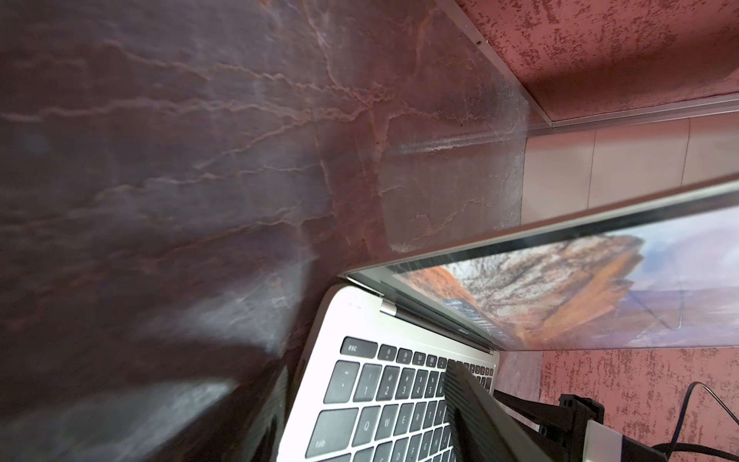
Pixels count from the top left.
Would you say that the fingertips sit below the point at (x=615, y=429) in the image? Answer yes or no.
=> no
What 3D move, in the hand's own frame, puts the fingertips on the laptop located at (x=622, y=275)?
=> right 0.093 m, up 0.032 m and forward 0.014 m
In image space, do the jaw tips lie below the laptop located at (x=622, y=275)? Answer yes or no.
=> yes
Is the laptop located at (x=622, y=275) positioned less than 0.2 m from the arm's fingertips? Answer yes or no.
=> yes
